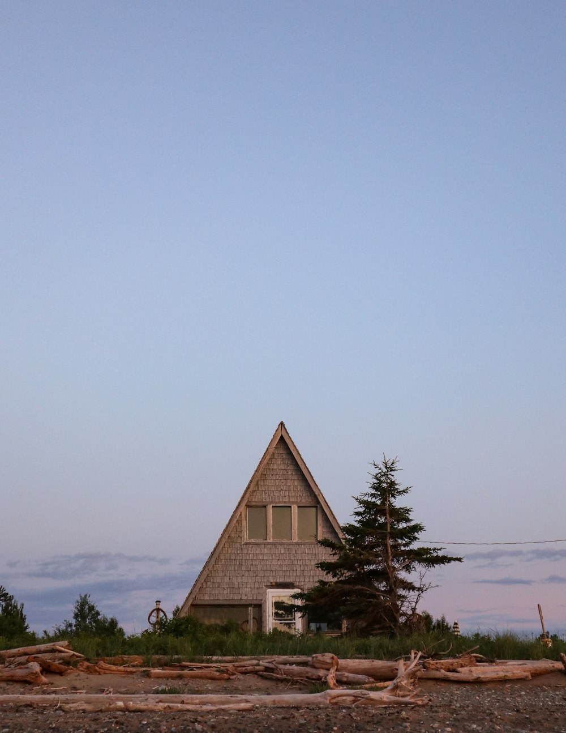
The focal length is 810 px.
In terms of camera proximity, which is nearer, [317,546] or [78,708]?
[78,708]

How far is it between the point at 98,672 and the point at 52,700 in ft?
10.0

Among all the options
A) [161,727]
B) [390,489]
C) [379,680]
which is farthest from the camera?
[390,489]

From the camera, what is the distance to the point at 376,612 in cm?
2422

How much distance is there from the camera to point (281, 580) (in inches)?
1136

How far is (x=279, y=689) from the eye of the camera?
49.6ft

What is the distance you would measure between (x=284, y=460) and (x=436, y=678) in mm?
14651

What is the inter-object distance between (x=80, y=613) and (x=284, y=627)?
15373mm

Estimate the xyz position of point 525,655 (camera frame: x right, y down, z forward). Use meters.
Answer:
(5.78, 6.88, 19.20)

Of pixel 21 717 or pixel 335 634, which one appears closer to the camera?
pixel 21 717

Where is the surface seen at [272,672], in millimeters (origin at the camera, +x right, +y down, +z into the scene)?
(-210, 6116, 16125)

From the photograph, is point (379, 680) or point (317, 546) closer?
point (379, 680)

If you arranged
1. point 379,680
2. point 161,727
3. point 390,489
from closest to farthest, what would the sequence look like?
1. point 161,727
2. point 379,680
3. point 390,489

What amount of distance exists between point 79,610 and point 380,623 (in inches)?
815

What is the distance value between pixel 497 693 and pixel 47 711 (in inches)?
320

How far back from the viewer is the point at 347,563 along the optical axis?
25109mm

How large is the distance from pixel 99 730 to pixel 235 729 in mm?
1907

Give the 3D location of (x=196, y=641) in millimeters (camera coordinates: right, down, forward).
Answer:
(-2251, 7168, 21000)

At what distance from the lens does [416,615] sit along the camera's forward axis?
24.1 meters

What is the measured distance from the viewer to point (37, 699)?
44.5 ft

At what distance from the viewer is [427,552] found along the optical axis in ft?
81.7

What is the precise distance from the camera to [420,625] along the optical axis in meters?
23.8

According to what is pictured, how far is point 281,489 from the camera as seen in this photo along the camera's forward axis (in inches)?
1181
